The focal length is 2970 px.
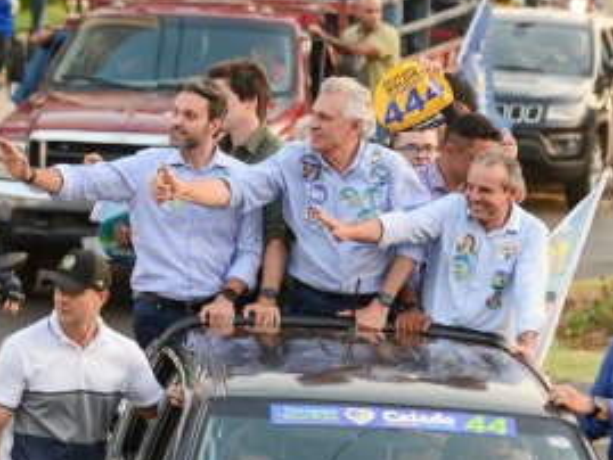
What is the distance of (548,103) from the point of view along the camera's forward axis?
27787 mm

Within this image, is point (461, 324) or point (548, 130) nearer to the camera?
point (461, 324)

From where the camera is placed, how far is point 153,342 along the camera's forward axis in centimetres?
1064

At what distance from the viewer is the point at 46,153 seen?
65.4 ft

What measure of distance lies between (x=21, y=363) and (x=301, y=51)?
12.1 m

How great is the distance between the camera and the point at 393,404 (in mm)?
8640

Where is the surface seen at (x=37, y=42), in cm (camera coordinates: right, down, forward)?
(-202, -141, 2223)

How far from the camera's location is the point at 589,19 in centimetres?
2980

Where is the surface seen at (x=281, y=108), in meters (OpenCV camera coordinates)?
(-0.18, -0.85, 20.69)

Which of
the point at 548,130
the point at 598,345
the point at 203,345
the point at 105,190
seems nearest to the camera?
the point at 203,345

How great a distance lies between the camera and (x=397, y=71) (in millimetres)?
14463

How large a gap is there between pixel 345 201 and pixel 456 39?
52.9ft

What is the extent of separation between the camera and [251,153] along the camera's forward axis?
42.6 ft

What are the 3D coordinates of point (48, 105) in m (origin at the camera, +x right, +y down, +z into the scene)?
(-1.78, -0.86, 20.41)

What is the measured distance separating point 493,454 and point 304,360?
0.77 m

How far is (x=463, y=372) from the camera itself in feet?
29.7

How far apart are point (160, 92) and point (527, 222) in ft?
33.9

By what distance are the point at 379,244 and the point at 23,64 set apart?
10855 millimetres

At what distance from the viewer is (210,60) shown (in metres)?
21.1

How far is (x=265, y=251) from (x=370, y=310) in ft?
3.55

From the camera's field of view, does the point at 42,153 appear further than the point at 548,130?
No

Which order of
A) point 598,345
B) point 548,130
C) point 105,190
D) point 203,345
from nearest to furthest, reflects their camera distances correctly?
point 203,345 < point 105,190 < point 598,345 < point 548,130
